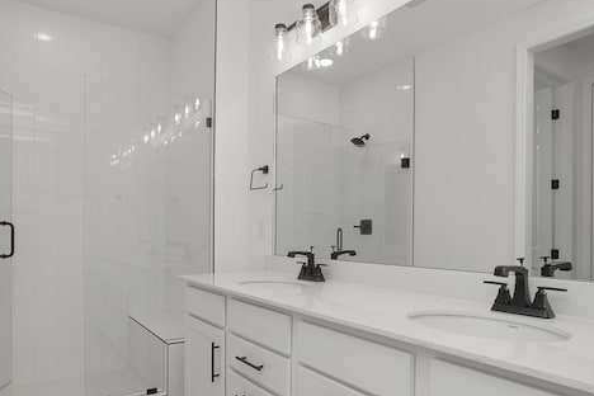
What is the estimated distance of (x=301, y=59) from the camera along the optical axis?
231 centimetres

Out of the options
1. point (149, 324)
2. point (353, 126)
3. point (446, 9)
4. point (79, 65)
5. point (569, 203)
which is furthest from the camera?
point (79, 65)

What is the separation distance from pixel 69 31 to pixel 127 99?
0.98 meters

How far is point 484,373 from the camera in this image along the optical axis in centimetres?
82

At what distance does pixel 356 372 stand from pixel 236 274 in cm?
125

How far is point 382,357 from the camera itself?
3.33 feet

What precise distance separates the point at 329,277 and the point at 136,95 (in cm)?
172

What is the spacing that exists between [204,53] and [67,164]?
130 cm

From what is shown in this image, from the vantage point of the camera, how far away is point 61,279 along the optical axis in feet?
9.40

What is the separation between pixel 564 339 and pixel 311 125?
61.5 inches

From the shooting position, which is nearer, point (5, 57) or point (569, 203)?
point (569, 203)

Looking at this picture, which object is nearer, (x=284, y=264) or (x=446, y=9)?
(x=446, y=9)

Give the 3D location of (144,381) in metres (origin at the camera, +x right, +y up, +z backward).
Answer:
(-0.93, -1.11, -2.35)

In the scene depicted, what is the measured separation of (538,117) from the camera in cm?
133

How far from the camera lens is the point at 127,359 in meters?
2.43

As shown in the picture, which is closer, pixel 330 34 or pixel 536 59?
pixel 536 59

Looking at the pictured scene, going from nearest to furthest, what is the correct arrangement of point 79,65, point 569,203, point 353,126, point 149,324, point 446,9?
point 569,203
point 446,9
point 353,126
point 149,324
point 79,65

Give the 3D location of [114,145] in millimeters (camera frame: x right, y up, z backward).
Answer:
(-1159, 332, -2532)

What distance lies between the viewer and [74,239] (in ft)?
9.67

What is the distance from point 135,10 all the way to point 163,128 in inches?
39.5

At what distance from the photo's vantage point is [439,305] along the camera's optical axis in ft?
4.47

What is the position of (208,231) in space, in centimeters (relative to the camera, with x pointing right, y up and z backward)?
(-59, -22, -264)

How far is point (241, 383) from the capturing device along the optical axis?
1.57 metres
